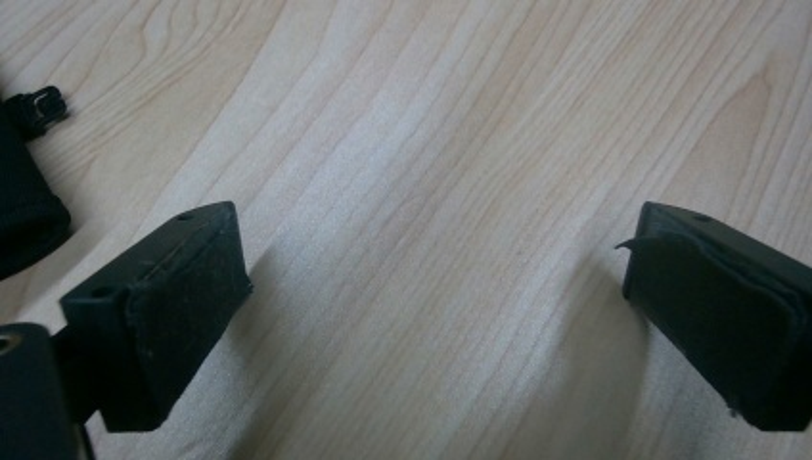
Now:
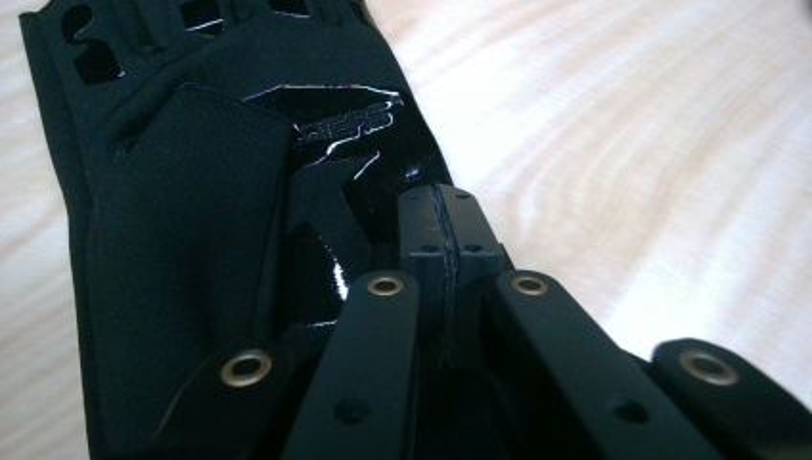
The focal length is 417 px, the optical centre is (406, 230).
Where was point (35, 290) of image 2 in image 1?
out of view
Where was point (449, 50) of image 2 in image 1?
out of view
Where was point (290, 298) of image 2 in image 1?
out of view
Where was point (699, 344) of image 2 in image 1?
on the gripper
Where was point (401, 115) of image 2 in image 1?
out of view
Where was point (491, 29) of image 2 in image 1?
out of view
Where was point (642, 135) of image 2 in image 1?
out of view
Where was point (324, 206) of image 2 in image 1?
out of view
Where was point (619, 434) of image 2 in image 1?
on the gripper
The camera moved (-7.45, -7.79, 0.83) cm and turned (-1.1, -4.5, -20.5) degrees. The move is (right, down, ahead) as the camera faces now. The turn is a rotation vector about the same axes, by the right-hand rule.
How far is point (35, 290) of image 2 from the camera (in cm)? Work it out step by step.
Same point in image 1: out of view, so can't triangulate
Depth ~ 10.6 cm
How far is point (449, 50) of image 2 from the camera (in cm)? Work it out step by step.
Same point in image 1: out of view, so can't triangulate
Depth ~ 13.9 cm
